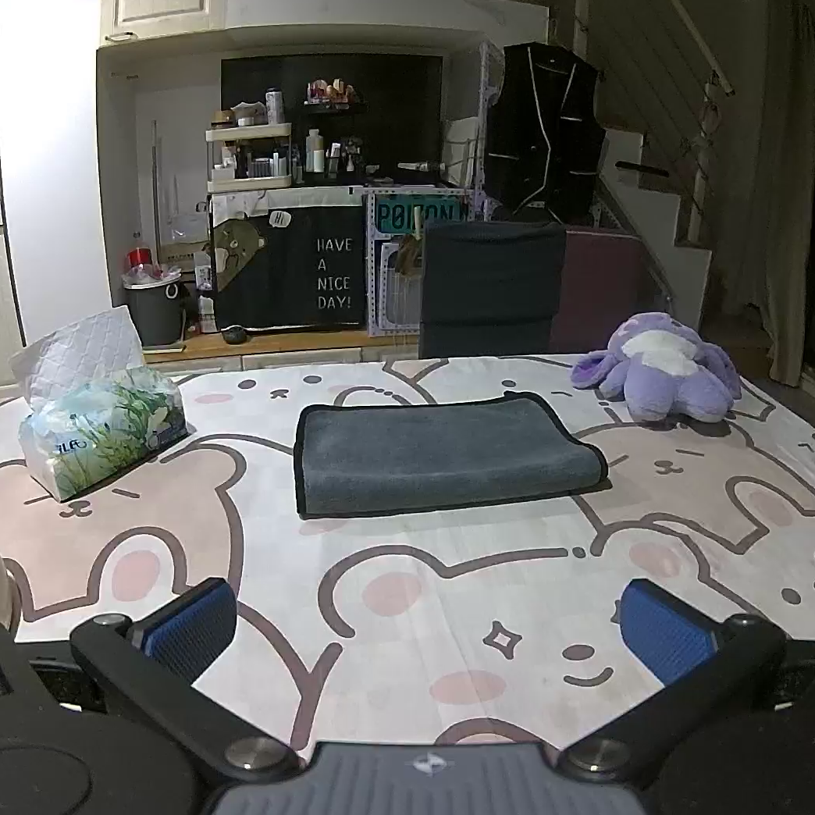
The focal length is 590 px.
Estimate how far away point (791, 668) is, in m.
0.084
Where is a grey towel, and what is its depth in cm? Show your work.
Position in the image: (361, 461)
Edges: (294, 464), (588, 445)
Size in the image = sqrt((588 - 294)^2 + (464 - 445)^2) = 295 px
True size ≈ 29.6 cm
Depth = focal length * true size / size in the image = 590 * 29.6 / 295 = 59.2 cm
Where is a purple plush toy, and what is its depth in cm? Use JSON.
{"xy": [656, 362], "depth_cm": 70.1}
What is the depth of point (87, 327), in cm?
51.5
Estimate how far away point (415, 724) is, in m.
0.335
